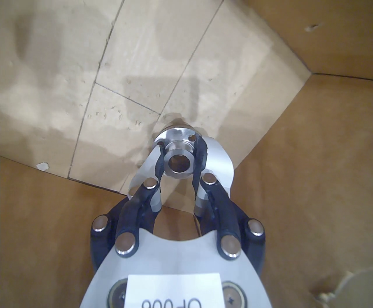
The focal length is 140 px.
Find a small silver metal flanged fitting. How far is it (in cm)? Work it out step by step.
Location: (178, 162)
Opposite edges: (170, 176), (179, 125)
Apparent span = sqrt((179 - 170)**2 + (176 - 125)**2) = 52 px
Real span ~ 4.8 cm
Depth = focal length * real span / apparent span = 140 * 4.8 / 52 = 12.9 cm
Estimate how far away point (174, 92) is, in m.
0.126
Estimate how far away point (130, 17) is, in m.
0.096
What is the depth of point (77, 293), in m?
0.088
